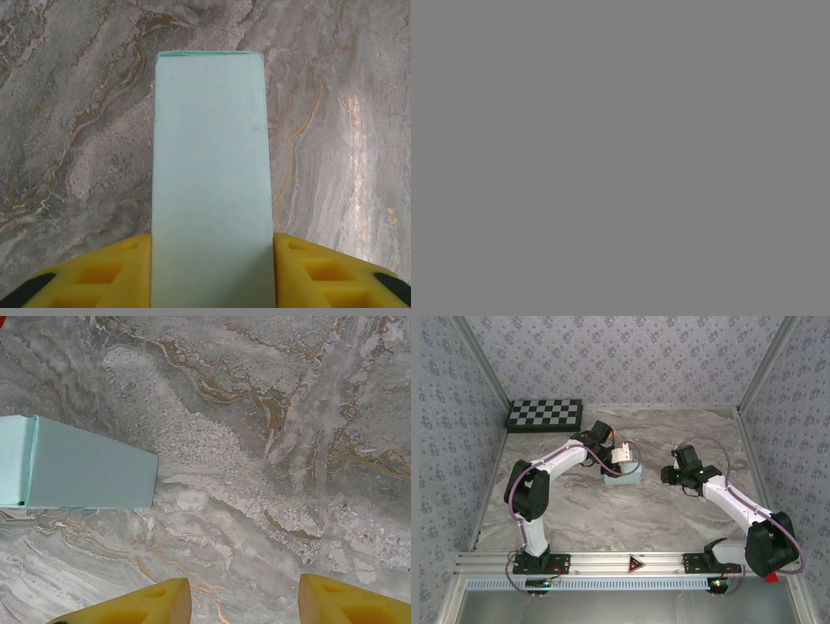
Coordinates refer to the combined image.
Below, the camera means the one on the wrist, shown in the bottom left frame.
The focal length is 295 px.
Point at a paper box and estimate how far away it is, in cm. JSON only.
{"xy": [83, 466], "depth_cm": 15.7}
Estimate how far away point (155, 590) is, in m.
0.08
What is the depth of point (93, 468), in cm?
16.5
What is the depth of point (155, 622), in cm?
6.5
